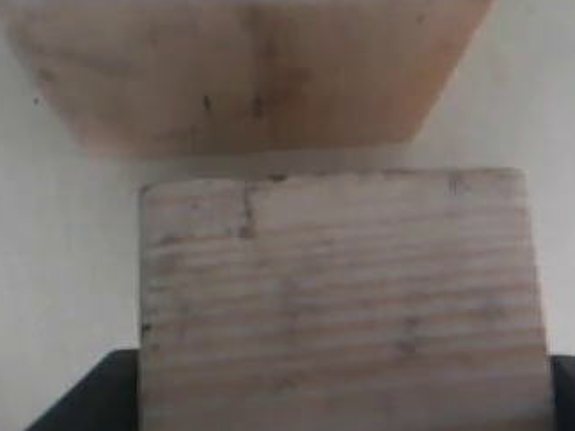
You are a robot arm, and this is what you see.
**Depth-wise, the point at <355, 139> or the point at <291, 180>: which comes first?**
The point at <291, 180>.

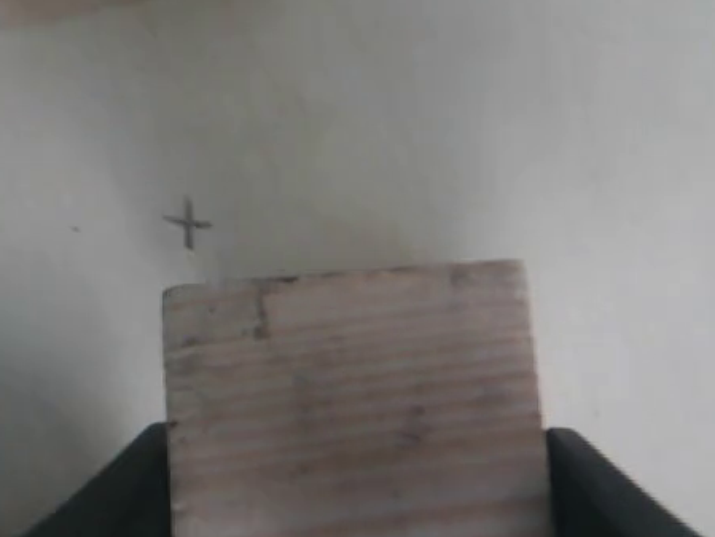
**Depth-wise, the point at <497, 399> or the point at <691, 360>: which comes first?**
The point at <497, 399>.

